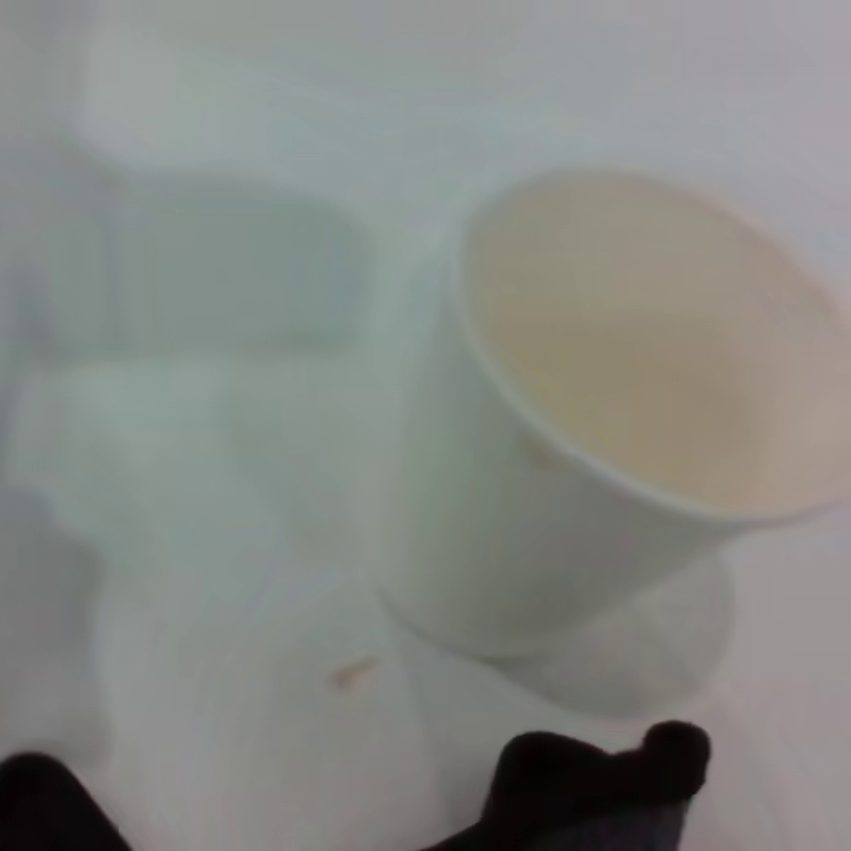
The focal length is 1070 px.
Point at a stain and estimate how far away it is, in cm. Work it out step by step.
Location: (346, 678)
Edges: (334, 688), (369, 656)
Apparent span = sqrt((369 - 334)^2 + (688 - 656)^2) = 47 px
True span: about 1.1 cm
Depth = focal length * true span / apparent span = 1070 * 1.1 / 47 = 25.0 cm
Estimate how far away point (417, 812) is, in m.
0.23
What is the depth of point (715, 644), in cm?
27.3
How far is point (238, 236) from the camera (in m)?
0.30
